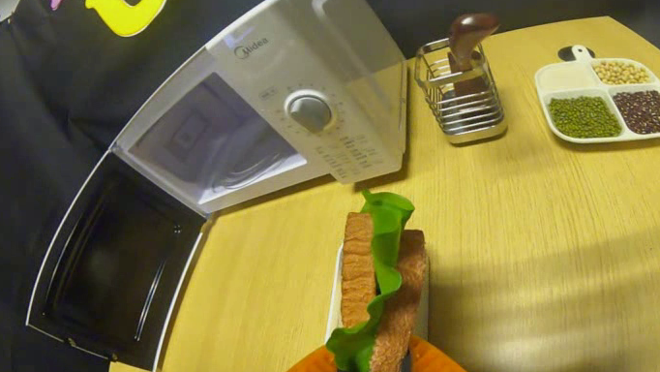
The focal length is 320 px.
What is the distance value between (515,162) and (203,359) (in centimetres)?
47.7

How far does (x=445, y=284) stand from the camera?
22.8 centimetres

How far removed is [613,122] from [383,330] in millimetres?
293

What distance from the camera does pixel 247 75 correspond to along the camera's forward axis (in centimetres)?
24.9

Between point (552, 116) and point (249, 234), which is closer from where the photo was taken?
point (552, 116)

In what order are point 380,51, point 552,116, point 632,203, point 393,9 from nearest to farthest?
point 632,203 < point 552,116 < point 380,51 < point 393,9

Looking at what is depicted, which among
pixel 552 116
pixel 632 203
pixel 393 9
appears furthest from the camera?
pixel 393 9

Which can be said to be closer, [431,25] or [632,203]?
[632,203]

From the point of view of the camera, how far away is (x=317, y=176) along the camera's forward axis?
445 millimetres

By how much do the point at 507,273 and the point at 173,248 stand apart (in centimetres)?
52.3

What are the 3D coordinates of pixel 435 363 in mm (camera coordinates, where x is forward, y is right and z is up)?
(98, 39, -79)

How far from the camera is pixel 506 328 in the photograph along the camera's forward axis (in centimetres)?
17.2

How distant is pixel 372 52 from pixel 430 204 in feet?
0.715

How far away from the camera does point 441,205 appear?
0.282 m

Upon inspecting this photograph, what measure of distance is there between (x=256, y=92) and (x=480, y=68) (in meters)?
0.199

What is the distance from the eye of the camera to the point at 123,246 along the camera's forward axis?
0.439 m

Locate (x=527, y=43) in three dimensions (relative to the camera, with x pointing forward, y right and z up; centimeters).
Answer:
(36.2, 29.5, 26.3)

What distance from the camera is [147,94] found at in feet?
2.314

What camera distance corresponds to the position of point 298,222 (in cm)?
40.5

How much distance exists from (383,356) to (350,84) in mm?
246

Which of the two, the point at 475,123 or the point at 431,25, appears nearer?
the point at 475,123

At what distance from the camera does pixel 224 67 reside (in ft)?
0.799

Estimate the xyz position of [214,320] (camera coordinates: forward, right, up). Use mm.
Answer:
(383, -172, -211)
